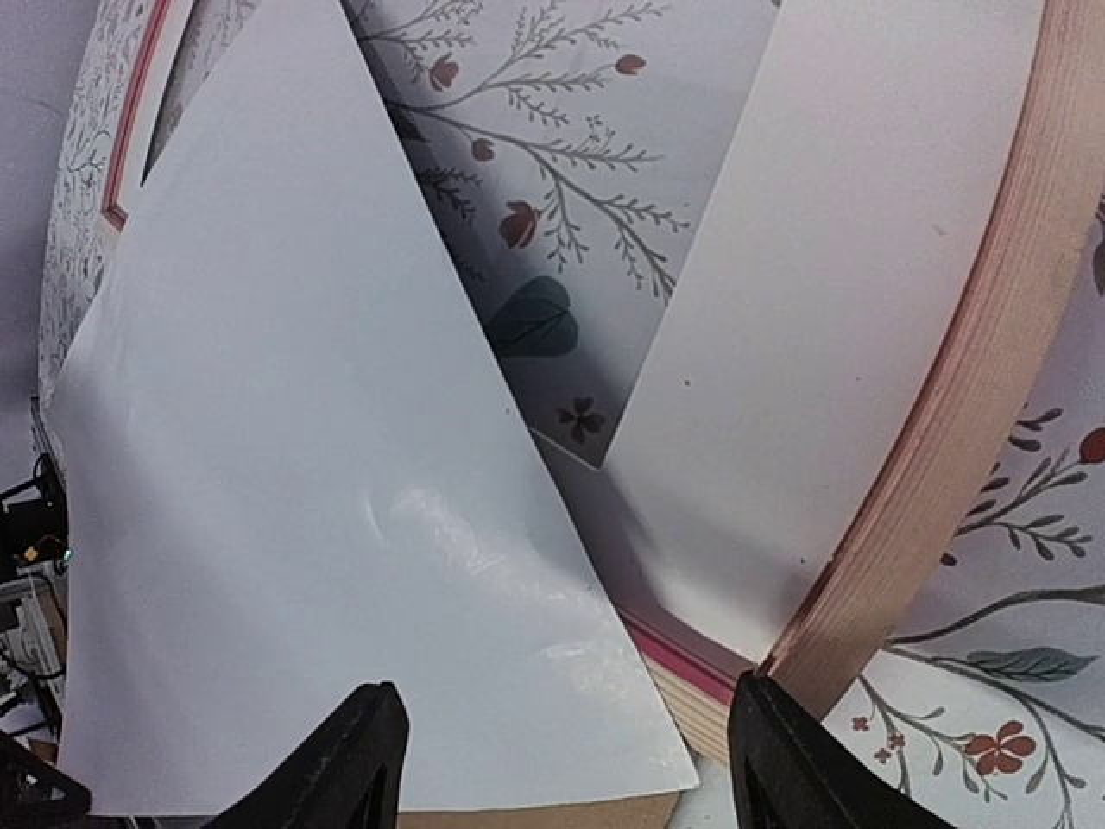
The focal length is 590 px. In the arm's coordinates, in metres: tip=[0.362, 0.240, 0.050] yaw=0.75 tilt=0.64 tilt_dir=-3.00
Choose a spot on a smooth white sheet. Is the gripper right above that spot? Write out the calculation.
Smooth white sheet: pixel (316, 508)
Spot straight below the gripper: (634, 645)
Error right in the image ~ -0.112 m
Error up in the image ~ 0.015 m
Image right, in the arm's axes = (cos(yaw), sin(yaw)) = (cos(0.75), sin(0.75)) = (0.732, 0.682)
Image up, in the arm's axes = (-sin(yaw), cos(yaw)) = (-0.682, 0.732)
Move = error right * image right + error up * image up = -0.112 * (0.732, 0.682) + 0.015 * (-0.682, 0.732) = (-0.092, -0.065) m
Target = tip + move = (0.362, 0.240) + (-0.092, -0.065) = (0.270, 0.175) m
Distance to move = sqrt((-0.092)**2 + (-0.065)**2) = 0.113 m
Lined up (within 0.02 m)? 0.113 >= 0.02, so no
